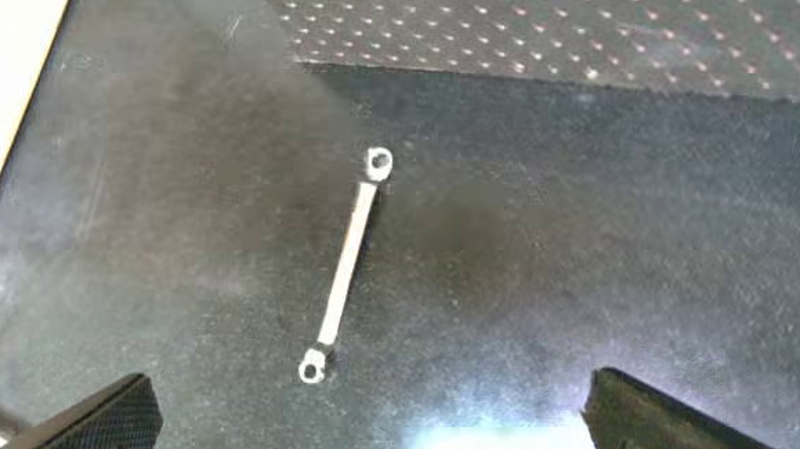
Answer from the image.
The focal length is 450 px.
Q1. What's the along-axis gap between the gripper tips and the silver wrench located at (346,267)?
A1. Along the gripper's pointing direction, the silver wrench located at (346,267) lies ahead of the fingertips by 0.246 metres.

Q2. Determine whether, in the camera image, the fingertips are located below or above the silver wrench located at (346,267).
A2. The fingertips appear below the silver wrench located at (346,267) in the camera image.

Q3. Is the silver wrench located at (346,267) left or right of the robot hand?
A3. To center on the silver wrench located at (346,267), the arm must translate left.

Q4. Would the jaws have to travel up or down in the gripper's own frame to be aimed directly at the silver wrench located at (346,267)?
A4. In the gripper's own frame, the vertical direction toward the silver wrench located at (346,267) is down.

